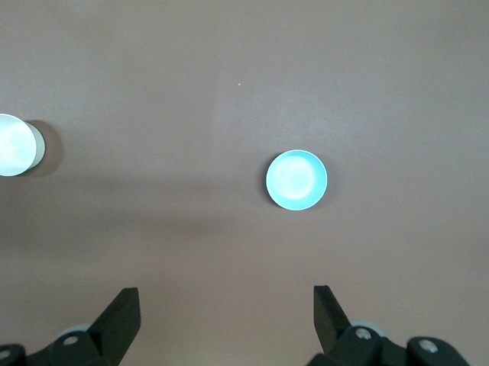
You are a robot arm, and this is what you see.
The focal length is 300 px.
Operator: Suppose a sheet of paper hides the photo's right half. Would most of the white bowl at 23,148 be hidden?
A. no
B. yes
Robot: A
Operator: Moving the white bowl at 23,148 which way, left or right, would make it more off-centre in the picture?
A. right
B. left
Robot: B
